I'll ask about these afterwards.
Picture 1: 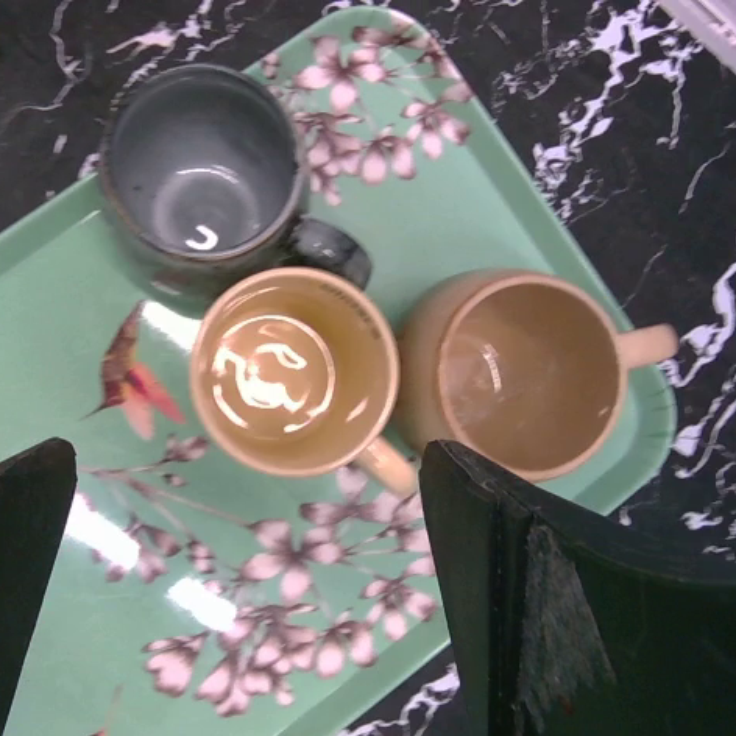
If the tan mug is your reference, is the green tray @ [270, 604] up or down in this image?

Down.

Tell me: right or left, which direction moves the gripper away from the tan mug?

Left.

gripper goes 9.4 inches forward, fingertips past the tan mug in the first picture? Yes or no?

Yes.

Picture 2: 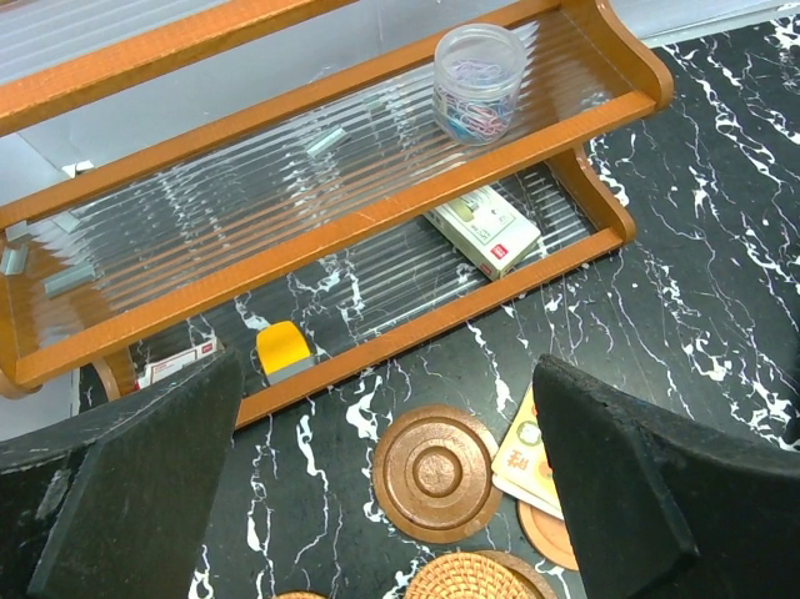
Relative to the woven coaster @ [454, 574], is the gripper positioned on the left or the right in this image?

Left.

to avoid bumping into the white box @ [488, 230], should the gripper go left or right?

Left.

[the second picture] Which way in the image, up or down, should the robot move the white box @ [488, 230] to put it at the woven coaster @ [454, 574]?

Down.

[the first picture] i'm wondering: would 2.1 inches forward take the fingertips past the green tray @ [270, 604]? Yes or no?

Yes.

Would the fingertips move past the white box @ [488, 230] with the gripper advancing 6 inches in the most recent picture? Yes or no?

No.

